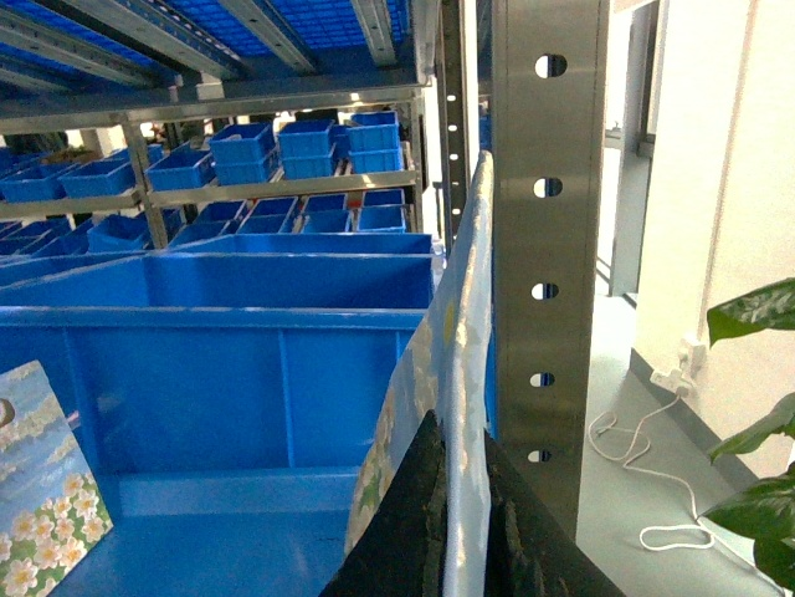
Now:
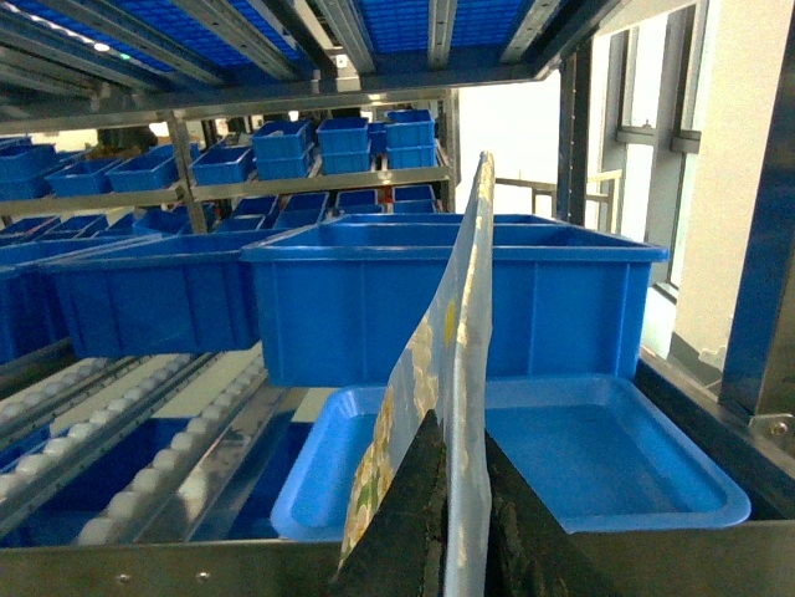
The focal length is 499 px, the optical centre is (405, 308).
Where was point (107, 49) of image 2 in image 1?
out of view
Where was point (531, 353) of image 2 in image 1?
[291, 428]
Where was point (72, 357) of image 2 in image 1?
out of view
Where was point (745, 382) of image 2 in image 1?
hidden
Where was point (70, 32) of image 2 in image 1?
out of view
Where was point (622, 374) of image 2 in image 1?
hidden
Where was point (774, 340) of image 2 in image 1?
hidden
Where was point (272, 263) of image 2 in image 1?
out of view
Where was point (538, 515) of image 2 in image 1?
on the gripper
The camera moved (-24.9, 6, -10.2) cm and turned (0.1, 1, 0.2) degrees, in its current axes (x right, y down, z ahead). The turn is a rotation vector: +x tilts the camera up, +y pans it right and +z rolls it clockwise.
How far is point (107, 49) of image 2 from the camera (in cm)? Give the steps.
Same point in image 1: out of view, so can't triangulate
Estimated depth: about 83.5 cm
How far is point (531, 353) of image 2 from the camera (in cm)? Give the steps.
Same point in image 1: (291, 428)
Lens distortion: small
Corrected for the turn = (291, 428) rotated by (-0.1, -1, -0.2) degrees = (282, 430)
Disparity in x = 282 - 531 = -249 px
Pixels from centre = 282 - 405 = -123 px
Depth = (focal length * move right - pixels from centre * move ahead) / disparity = (499 * (-24.9) - (-123) * (-10.2)) / (-249) = (-12425.1 - 1254.6) / (-249) = -13679.7 / (-249) = 54.9 cm
